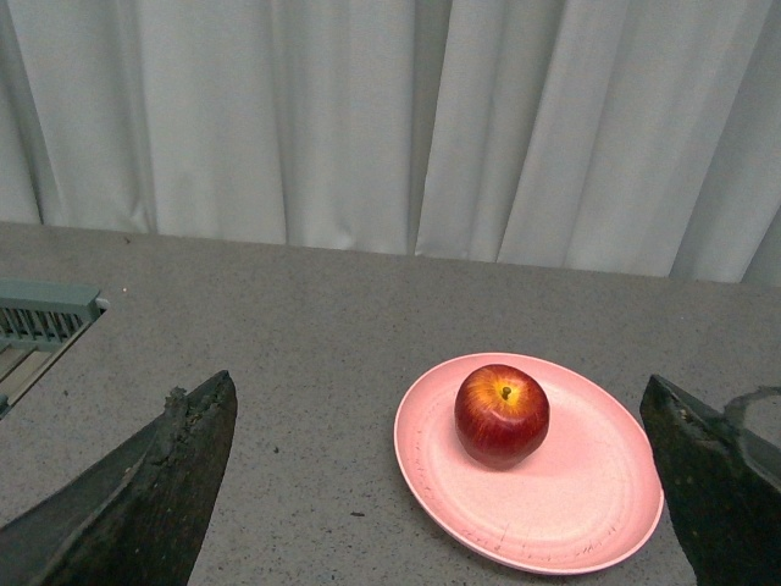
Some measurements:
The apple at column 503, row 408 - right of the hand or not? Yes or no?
yes

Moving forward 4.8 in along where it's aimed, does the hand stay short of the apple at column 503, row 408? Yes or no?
yes

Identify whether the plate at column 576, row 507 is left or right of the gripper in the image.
right

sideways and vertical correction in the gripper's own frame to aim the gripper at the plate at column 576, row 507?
14.2 cm right and 27.5 cm down

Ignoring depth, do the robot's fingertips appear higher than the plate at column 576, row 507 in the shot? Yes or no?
yes

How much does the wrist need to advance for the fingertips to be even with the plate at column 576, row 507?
~17.8 cm

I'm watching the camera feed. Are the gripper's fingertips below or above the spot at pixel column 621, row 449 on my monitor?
above

